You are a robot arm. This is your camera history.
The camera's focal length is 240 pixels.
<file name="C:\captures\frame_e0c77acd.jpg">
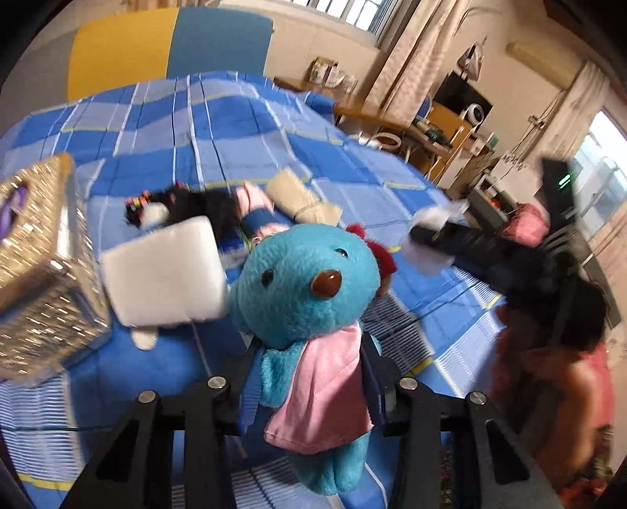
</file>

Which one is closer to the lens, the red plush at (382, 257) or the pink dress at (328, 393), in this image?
the pink dress
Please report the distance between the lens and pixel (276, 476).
12 centimeters
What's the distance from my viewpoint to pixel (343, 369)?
10 centimeters
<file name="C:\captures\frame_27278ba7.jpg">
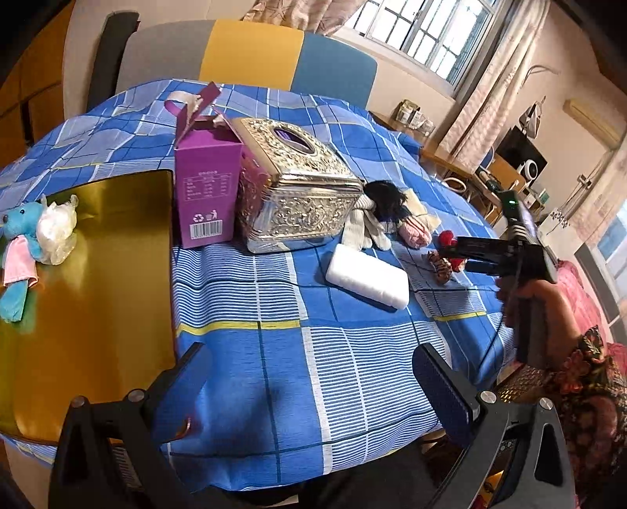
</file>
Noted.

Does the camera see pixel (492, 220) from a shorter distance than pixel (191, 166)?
nope
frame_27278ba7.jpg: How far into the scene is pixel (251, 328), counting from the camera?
20 centimeters
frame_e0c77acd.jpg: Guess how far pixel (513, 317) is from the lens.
12 centimeters
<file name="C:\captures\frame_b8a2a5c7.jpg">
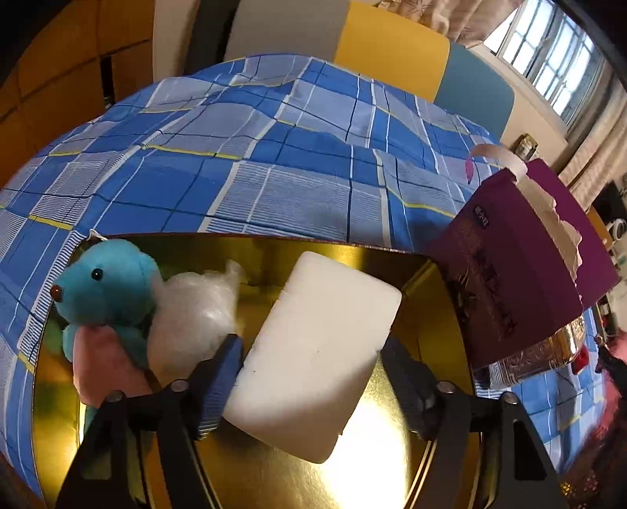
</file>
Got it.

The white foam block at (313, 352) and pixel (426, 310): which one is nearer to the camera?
the white foam block at (313, 352)
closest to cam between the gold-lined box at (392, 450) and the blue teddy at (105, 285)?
the blue teddy
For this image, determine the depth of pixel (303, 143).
30 centimeters
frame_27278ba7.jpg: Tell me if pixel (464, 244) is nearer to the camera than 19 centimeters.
nope
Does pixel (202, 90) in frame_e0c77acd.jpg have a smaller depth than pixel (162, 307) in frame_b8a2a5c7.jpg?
nope
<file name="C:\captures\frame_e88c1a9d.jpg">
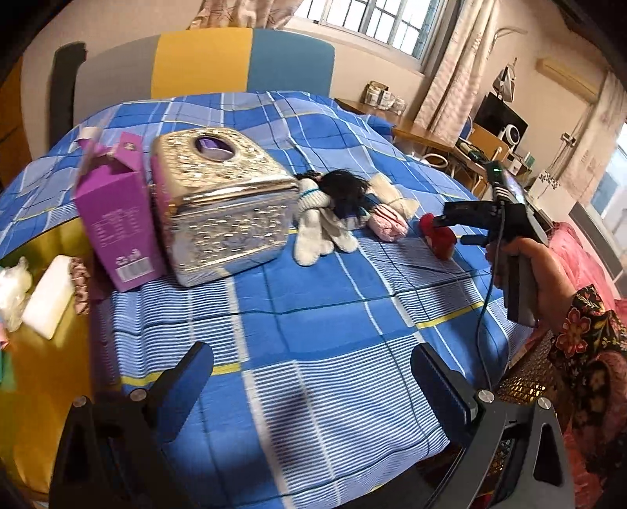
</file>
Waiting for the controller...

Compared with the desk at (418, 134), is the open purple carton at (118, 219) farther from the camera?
nope
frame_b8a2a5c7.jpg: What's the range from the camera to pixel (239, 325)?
16 centimeters
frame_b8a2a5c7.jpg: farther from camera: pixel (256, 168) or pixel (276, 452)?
pixel (256, 168)
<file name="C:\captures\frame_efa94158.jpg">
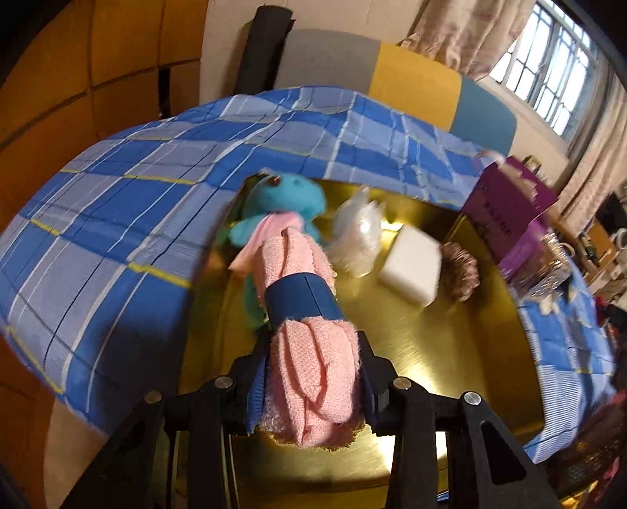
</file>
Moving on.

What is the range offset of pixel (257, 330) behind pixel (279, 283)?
6 centimeters
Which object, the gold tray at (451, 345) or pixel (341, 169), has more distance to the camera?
pixel (341, 169)
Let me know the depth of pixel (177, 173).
31 centimeters
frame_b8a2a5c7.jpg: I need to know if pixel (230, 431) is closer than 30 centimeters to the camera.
yep
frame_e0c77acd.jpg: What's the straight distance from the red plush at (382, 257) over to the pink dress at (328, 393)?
19 centimeters
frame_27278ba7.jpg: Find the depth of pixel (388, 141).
65 centimeters
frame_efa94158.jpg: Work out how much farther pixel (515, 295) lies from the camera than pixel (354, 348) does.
14 centimeters
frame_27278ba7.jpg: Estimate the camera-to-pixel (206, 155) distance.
17 centimeters
